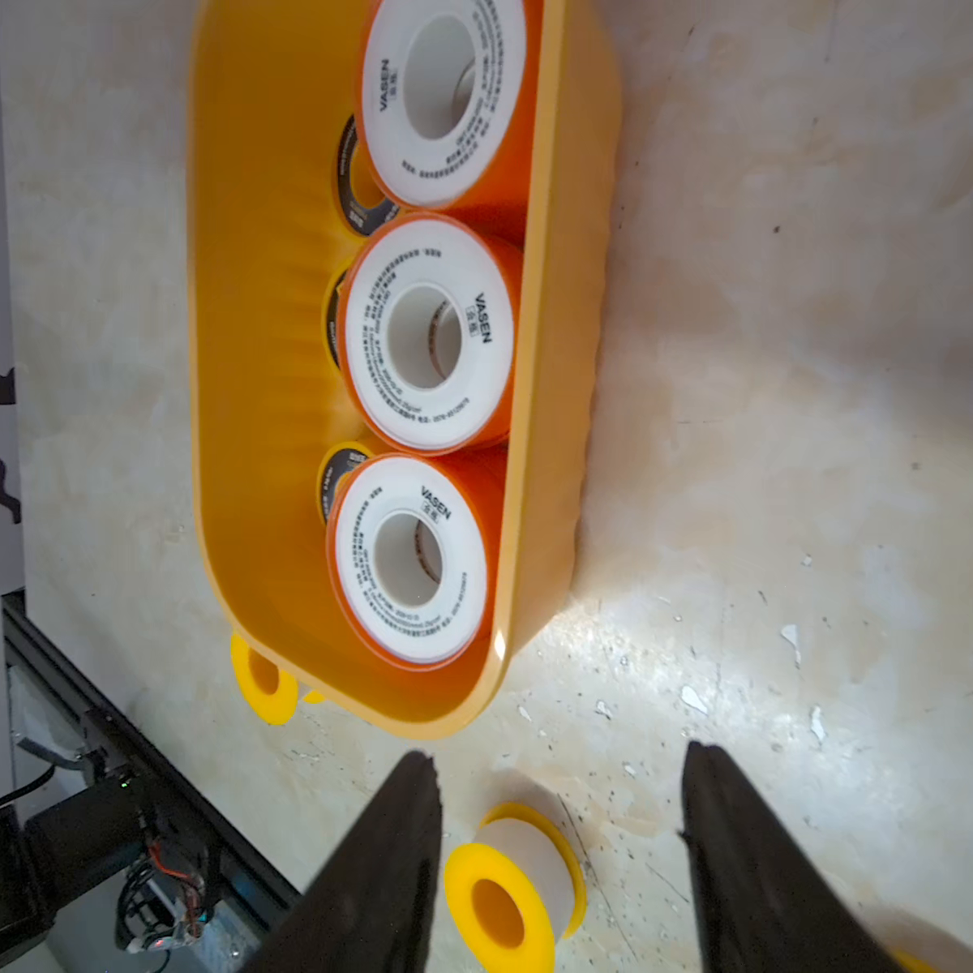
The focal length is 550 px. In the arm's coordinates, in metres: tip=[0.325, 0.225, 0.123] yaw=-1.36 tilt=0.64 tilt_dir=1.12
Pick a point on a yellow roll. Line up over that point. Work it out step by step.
Yellow roll: pixel (513, 892)
Going straight down, the gripper lands at: (725, 604)
Gap right in the image: about -0.074 m
Gap up in the image: about -0.117 m
Image right, in the arm's axes = (cos(yaw), sin(yaw)) = (cos(-1.36), sin(-1.36)) = (0.209, -0.978)
Image up, in the arm's axes = (-sin(yaw), cos(yaw)) = (0.978, 0.209)
Move = gap right * image right + gap up * image up = -0.074 * (0.209, -0.978) + (-0.117) * (0.978, 0.209) = (-0.130, 0.048) m
New position = tip + move = (0.325, 0.225) + (-0.130, 0.048) = (0.195, 0.273) m
Length of the move = sqrt((-0.130)^2 + 0.048^2) = 0.139 m
Already lined up (within 0.02 m)? 0.139 >= 0.02, so no
